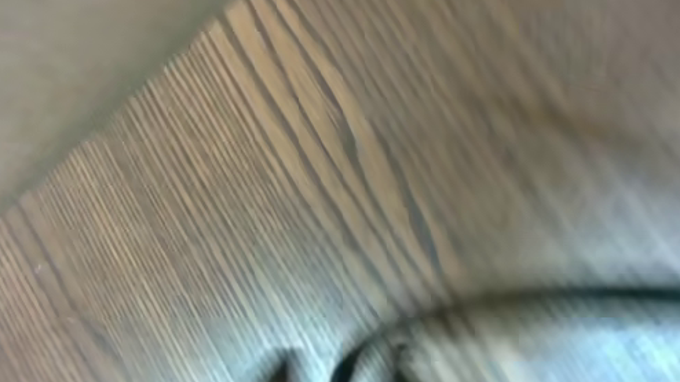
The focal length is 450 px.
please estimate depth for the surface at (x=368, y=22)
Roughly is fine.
0.16 m
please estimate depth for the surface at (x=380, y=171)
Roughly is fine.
0.16 m
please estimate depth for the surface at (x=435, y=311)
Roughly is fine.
0.16 m
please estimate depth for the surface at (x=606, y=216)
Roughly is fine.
0.14 m
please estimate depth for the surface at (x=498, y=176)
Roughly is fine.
0.15 m
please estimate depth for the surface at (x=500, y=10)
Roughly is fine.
0.15 m
